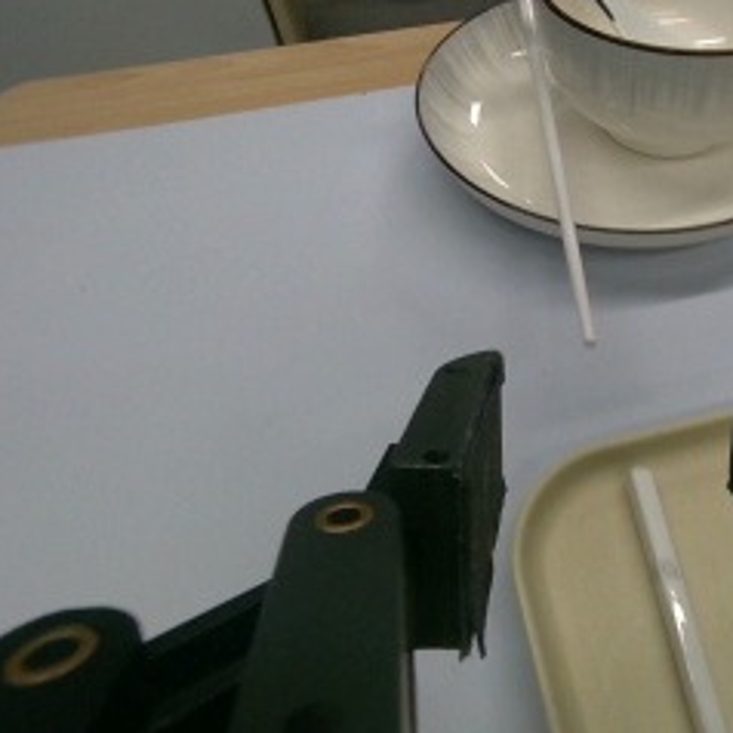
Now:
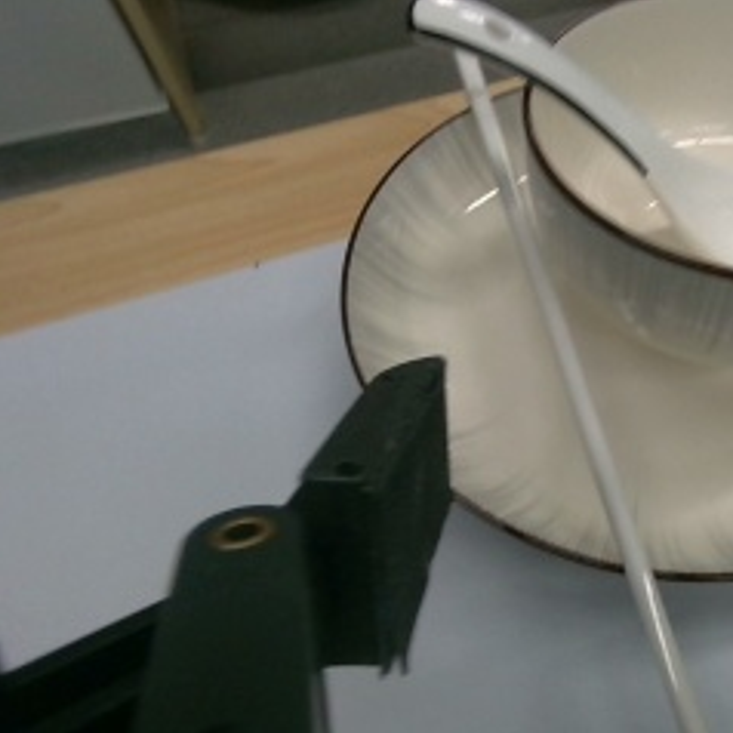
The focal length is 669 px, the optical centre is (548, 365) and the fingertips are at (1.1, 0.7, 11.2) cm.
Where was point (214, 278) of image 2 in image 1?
[335, 99]
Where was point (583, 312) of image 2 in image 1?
[573, 120]
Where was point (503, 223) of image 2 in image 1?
[528, 71]
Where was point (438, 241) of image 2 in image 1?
[483, 81]
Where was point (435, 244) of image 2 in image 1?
[480, 82]
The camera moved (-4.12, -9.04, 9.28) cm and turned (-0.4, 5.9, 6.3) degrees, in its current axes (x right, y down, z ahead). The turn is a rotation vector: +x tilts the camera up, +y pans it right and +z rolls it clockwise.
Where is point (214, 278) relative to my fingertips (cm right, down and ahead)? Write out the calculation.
In image 1: (335, 99)
Lens distortion: small
Without the rotation = (335, 99) rotated by (0.4, -5.9, -6.3) degrees = (226, 112)
Shift in y = 112 - 278 = -166 px
Pixels from centre = 112 - 365 = -253 px
Depth = (focal length × move down - pixels from centre × move ahead) / shift = (669 × (-9.04) - (-253) × 9.28) / (-166) = (-6047.76 - (-2347.84)) / (-166) = -3699.92 / (-166) = 22.3 cm
Right of the camera = (x - centre x) × depth / focal length = (214 - 548) × 22.3 / 669 = -11.1 cm
Down from the camera = (y - centre y) × depth / focal length = (278 - 365) × 22.3 / 669 = -2.9 cm
From the fingertips = (right, down, depth) - fingertips = (-11.1, -2.9, 22.3) - (1.1, 0.7, 11.2) = (-12.2, -3.6, 11.1) cm
Between the fingers? no
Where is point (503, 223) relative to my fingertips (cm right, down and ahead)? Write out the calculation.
In image 1: (528, 71)
Lens distortion: small
Without the rotation = (528, 71) rotated by (0.4, -5.9, -6.3) degrees = (426, 70)
Shift in y = 70 - 223 = -153 px
Pixels from centre = 70 - 365 = -295 px
Depth = (focal length × move down - pixels from centre × move ahead) / shift = (669 × (-9.04) - (-295) × 9.28) / (-153) = (-6047.76 - (-2737.6)) / (-153) = -3310.16 / (-153) = 21.6 cm
Right of the camera = (x - centre x) × depth / focal length = (503 - 548) × 21.6 / 669 = -1.5 cm
Down from the camera = (y - centre y) × depth / focal length = (223 - 365) × 21.6 / 669 = -4.6 cm
From the fingertips = (right, down, depth) - fingertips = (-1.5, -4.6, 21.6) - (1.1, 0.7, 11.2) = (-2.6, -5.3, 10.4) cm
Between the fingers? no
